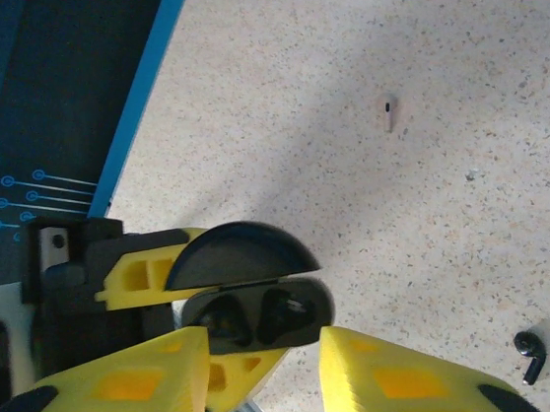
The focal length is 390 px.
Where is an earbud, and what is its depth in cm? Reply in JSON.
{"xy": [530, 354], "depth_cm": 24.3}
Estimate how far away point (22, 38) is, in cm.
52.0
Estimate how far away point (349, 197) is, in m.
0.348
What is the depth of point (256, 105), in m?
0.437
